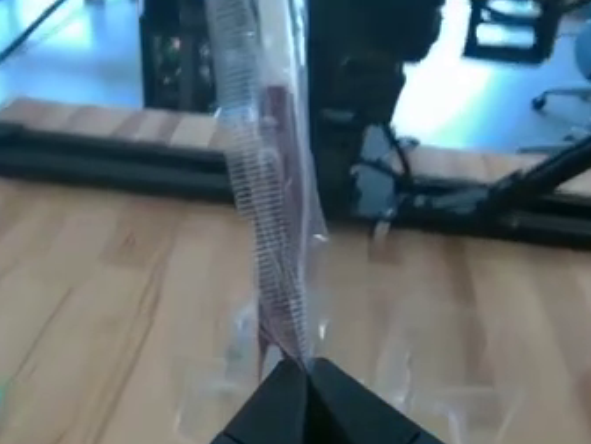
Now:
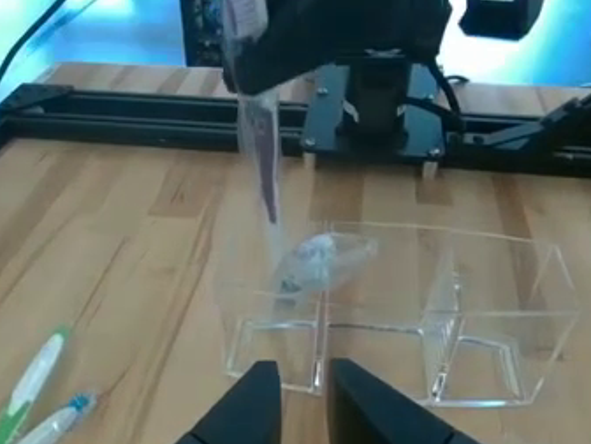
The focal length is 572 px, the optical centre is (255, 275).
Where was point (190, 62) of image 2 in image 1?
[148, 102]
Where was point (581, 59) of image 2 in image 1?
[519, 119]
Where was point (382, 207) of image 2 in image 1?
[334, 265]
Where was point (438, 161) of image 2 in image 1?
[391, 221]
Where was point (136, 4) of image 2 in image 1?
[95, 37]
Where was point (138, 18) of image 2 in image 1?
[95, 51]
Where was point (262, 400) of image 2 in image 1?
on the gripper
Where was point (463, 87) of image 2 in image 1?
[413, 149]
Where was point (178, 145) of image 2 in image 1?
[131, 191]
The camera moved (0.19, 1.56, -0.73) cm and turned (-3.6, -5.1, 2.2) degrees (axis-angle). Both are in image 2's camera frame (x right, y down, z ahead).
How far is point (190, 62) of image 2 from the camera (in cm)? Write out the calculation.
Match in image 1: (148, 102)
Lens distortion: small
Without the rotation = (148, 102) rotated by (3.6, 5.1, -2.2) degrees = (191, 68)
Parallax in y = 68 - 62 = 6 px, too small to triangulate
Depth: about 234.9 cm
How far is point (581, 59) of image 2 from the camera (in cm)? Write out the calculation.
Match in image 1: (519, 119)
Lens distortion: small
Without the rotation = (519, 119) rotated by (3.6, 5.1, -2.2) degrees = (582, 59)
Parallax in x = 582 - 581 = 1 px, too small to triangulate
Depth: about 251.4 cm
